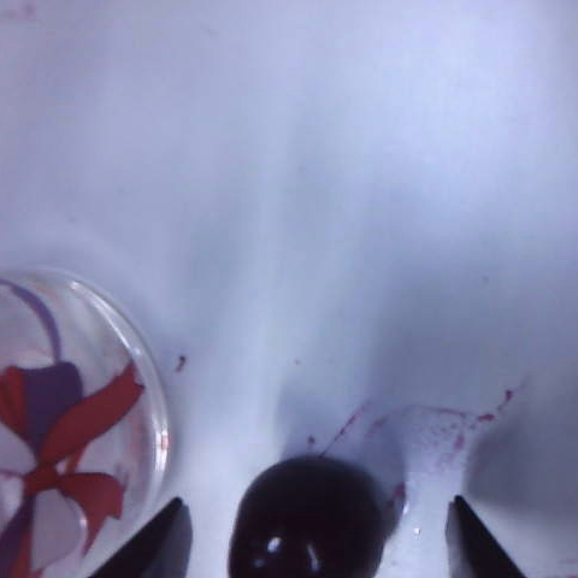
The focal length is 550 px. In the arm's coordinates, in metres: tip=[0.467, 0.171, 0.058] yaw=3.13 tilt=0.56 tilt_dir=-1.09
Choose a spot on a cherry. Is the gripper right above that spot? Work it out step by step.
Cherry: pixel (306, 528)
Spot straight below the gripper: (341, 475)
Offset right in the image ≈ -0.004 m
Offset up in the image ≈ -0.007 m
Image right, in the arm's axes = (cos(yaw), sin(yaw)) = (cos(3.13), sin(3.13)) = (-1.000, 0.012)
Image up, in the arm's axes = (-sin(yaw), cos(yaw)) = (-0.012, -1.000)
Move = offset right × image right + offset up × image up = -0.004 × (-1.000, 0.012) + (-0.007) × (-0.012, -1.000) = (0.004, 0.007) m
New position = tip + move = (0.467, 0.171) + (0.004, 0.007) = (0.471, 0.178) m
Distance to move = √(0.004² + 0.007²) = 0.008 m
Lined up (within 0.02 m)? 0.008 < 0.02, so yes
